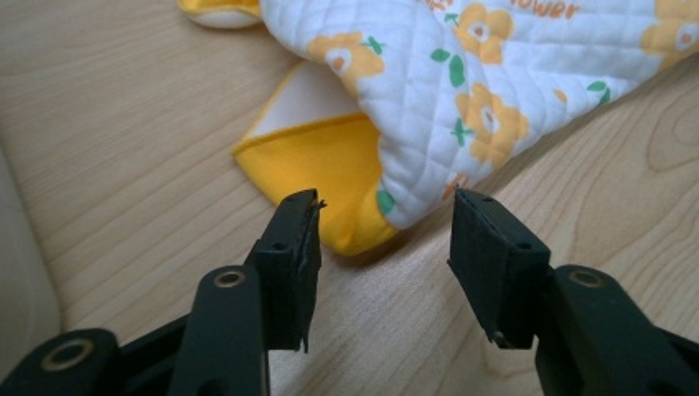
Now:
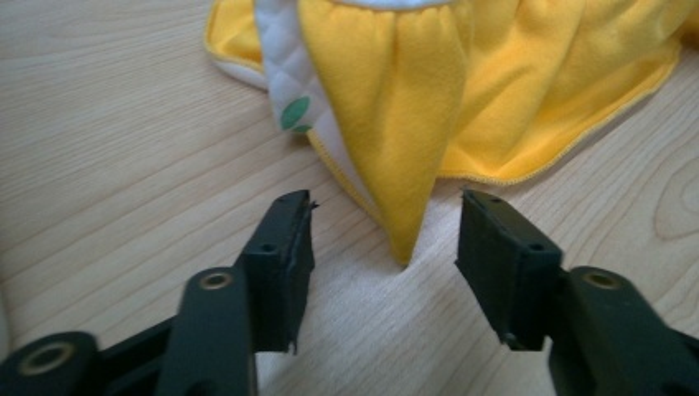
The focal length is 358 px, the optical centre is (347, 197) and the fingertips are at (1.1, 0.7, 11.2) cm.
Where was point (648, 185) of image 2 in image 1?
[640, 123]
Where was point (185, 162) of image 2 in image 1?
[197, 145]
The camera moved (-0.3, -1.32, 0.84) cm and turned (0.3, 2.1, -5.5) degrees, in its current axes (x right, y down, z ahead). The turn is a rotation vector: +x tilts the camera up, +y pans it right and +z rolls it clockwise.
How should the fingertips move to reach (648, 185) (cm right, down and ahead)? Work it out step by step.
In image 1: (640, 123)
Lens distortion: small
With the camera's turn undone = (640, 123) rotated by (-0.3, -2.1, 5.5) degrees = (624, 154)
Shift in y = 154 − 185 = -31 px
Pixels from centre = 154 − 197 = -43 px
Depth = (focal length × move down − pixels from centre × move ahead) ÷ shift = (358 × (-1.32) − (-43) × 0.84) ÷ (-31) = (-472.56 − (-36.12)) ÷ (-31) = -436.44 ÷ (-31) = 14.1 cm
Right of the camera = (x − centre x) × depth ÷ focal length = (648 − 347) × 14.1 ÷ 358 = 11.9 cm
Down from the camera = (y − centre y) × depth ÷ focal length = (185 − 197) × 14.1 ÷ 358 = -0.5 cm
Offset = (right, down, depth) − fingertips = (11.9, -0.5, 14.1) − (1.1, 0.7, 11.2) = (10.8, -1.2, 2.9) cm
Is that point where the fingertips would close? no
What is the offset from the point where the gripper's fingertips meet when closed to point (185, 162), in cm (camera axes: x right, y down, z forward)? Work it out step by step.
In image 1: (197, 145)
Lens distortion: small
With the camera's turn undone = (197, 145) rotated by (-0.3, -2.1, 5.5) degrees = (187, 131)
Shift in y = 131 − 162 = -31 px
Pixels from centre = 131 − 197 = -66 px
Depth = (focal length × move down − pixels from centre × move ahead) ÷ shift = (358 × (-1.32) − (-66) × 0.84) ÷ (-31) = (-472.56 − (-55.44)) ÷ (-31) = -417.12 ÷ (-31) = 13.5 cm
Right of the camera = (x − centre x) × depth ÷ focal length = (185 − 347) × 13.5 ÷ 358 = -6.1 cm
Down from the camera = (y − centre y) × depth ÷ focal length = (162 − 197) × 13.5 ÷ 358 = -1.3 cm
Offset = (right, down, depth) − fingertips = (-6.1, -1.3, 13.5) − (1.1, 0.7, 11.2) = (-7.2, -2.0, 2.3) cm
Is that point where the fingertips would close? no
